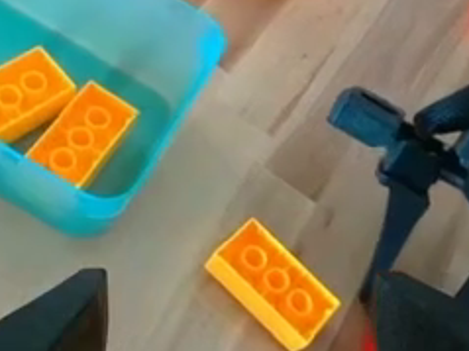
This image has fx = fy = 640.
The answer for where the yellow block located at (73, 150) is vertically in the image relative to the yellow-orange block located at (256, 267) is up.
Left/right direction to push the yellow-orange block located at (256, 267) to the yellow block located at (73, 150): left.
